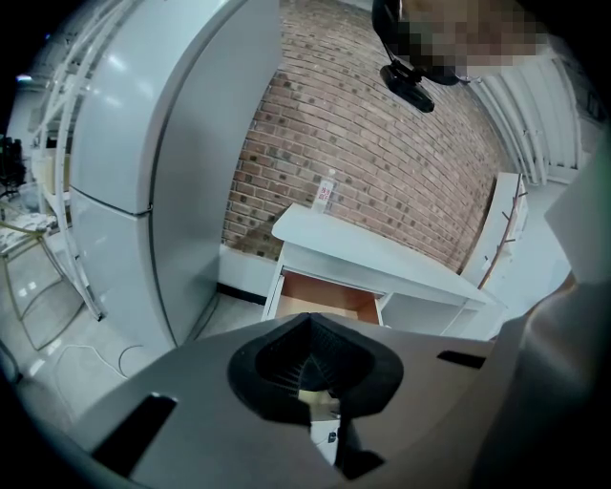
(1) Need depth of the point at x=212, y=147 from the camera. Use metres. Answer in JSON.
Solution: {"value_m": 0.367}
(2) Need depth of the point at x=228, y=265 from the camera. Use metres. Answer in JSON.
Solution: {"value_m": 0.832}
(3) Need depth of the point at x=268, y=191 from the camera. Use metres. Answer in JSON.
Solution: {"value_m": 0.740}
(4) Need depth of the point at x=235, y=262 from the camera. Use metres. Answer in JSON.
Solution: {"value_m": 0.828}
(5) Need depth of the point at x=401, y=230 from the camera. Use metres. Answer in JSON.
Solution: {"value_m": 0.870}
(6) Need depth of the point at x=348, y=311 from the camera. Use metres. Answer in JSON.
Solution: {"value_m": 0.431}
